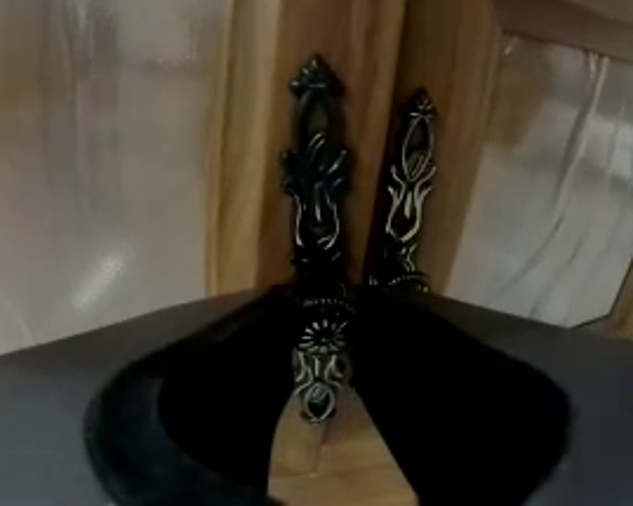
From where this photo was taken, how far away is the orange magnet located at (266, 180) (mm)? The camera can't see the orange magnet from here.
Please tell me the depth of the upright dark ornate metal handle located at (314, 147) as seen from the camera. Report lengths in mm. around 97 millimeters
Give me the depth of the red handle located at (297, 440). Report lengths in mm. This photo doesn't show any red handle.
